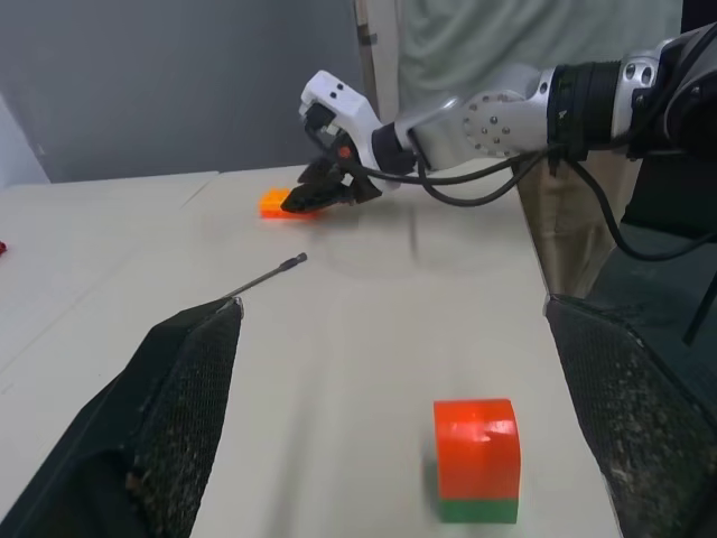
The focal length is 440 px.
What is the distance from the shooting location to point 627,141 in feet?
0.97

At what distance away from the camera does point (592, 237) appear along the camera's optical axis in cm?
71.2

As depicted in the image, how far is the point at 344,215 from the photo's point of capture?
1.510 feet

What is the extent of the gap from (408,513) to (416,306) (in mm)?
150

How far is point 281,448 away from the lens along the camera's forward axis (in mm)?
233

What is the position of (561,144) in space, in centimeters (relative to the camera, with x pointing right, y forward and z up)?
(14.0, 31.1, 8.7)

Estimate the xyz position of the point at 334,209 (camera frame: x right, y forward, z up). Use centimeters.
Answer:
(-2.8, 48.1, 6.4)

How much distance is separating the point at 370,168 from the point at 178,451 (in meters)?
0.33

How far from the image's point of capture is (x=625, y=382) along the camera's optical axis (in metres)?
0.07

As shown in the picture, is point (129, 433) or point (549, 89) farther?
point (549, 89)

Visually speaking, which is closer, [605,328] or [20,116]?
[605,328]

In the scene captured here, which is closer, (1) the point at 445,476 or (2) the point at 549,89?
(1) the point at 445,476

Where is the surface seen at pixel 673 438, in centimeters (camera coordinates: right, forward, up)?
(4.4, 6.2, -2.4)

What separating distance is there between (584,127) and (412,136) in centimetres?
12.5

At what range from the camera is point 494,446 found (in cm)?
16.7

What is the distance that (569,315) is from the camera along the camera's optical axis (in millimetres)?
92

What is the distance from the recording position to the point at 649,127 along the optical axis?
11.25 inches

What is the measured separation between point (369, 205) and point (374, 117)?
10.9cm

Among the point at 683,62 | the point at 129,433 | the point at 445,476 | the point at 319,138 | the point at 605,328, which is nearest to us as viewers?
the point at 129,433

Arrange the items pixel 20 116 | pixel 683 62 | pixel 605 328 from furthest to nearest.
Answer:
pixel 20 116 → pixel 683 62 → pixel 605 328

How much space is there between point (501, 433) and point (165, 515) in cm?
13.5

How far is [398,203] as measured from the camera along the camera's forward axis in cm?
46.6

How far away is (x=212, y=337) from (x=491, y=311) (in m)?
0.25
